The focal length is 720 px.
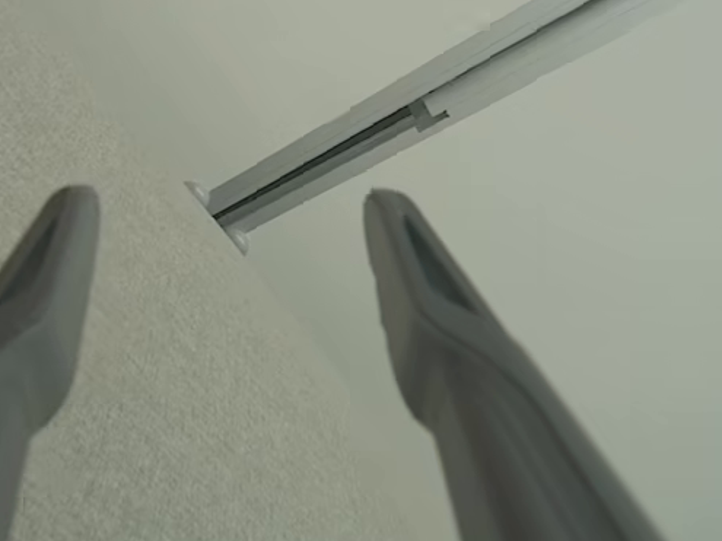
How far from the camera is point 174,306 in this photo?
1.166 ft

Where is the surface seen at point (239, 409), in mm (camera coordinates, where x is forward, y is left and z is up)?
(368, 61, -69)

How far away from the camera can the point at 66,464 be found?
0.246 m

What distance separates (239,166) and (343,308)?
0.738 feet

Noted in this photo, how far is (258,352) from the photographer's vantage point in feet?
1.381

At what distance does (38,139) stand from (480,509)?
0.997 feet

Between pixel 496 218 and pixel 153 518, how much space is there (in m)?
0.604

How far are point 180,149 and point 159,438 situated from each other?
0.498m

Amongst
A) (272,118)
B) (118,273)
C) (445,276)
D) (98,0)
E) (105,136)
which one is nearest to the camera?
(445,276)

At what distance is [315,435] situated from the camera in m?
0.442

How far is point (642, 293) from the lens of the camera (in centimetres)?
88.1

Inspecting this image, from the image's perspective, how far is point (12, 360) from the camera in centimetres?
7.6

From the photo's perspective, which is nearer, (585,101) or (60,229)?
(60,229)

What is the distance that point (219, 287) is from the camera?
0.418 meters

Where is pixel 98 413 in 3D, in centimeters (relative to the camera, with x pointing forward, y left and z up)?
(27.1, 10.0, -5.5)

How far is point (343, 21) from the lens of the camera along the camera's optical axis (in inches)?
26.47

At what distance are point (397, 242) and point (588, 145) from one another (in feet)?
2.378

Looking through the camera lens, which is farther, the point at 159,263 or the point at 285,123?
the point at 285,123

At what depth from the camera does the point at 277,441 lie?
38.9 cm

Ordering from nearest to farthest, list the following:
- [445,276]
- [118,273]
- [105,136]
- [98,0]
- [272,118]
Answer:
[445,276]
[118,273]
[105,136]
[98,0]
[272,118]

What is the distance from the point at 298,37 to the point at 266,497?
1.535ft

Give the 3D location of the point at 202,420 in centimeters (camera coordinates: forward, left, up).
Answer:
(33.0, 7.2, -6.8)
